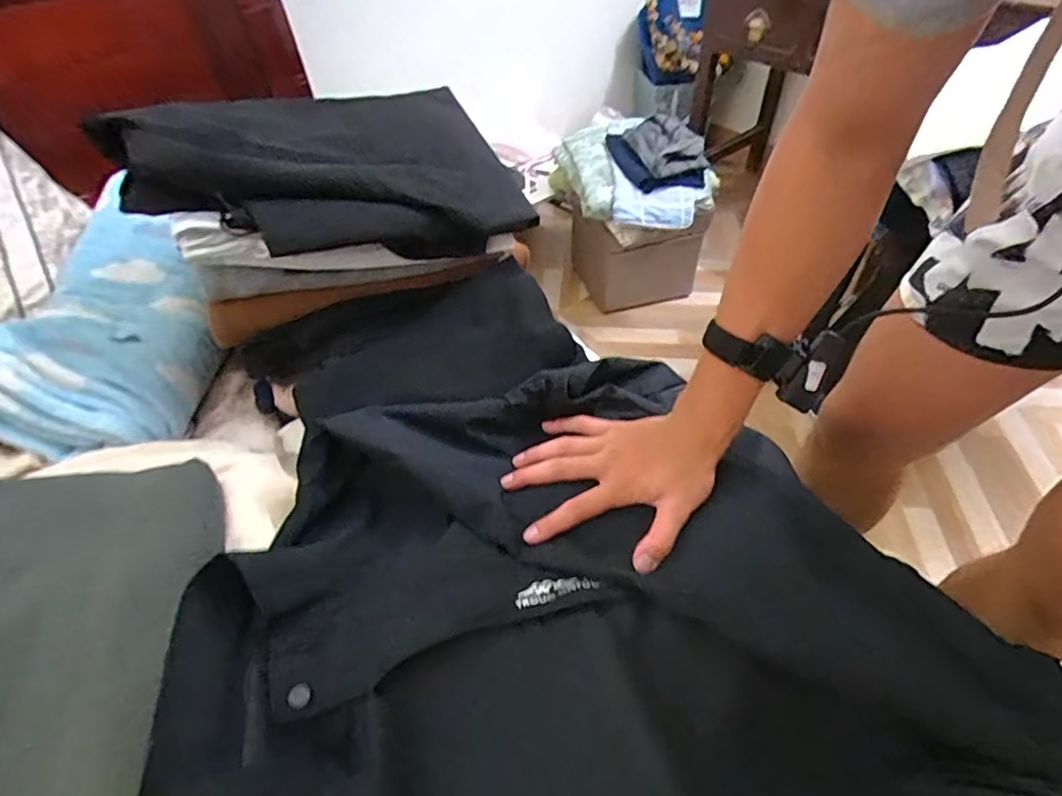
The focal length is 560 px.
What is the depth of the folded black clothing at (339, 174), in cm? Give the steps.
Edges: (121, 208), (521, 185)
Real size ≈ 45.9 cm
Size in pixels = √((521 − 121)² + (208 − 185)²) = 401 px
Depth = focal length × real size / size in pixels = 560 × 45.9 / 401 = 64.1 cm
